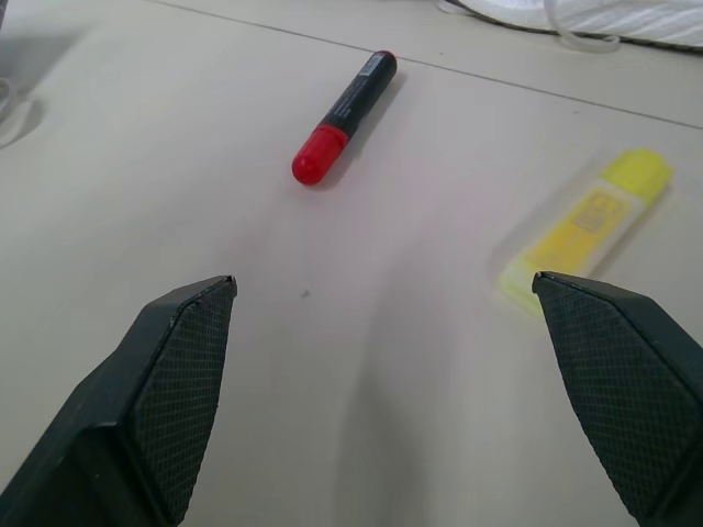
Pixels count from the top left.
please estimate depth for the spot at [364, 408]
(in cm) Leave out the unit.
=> 13.5
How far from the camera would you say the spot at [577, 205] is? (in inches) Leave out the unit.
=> 7.2
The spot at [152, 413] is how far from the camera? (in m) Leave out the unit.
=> 0.060
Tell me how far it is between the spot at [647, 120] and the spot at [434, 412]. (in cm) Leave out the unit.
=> 21.9
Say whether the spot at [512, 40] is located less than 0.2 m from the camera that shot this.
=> No
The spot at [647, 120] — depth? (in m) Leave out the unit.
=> 0.242
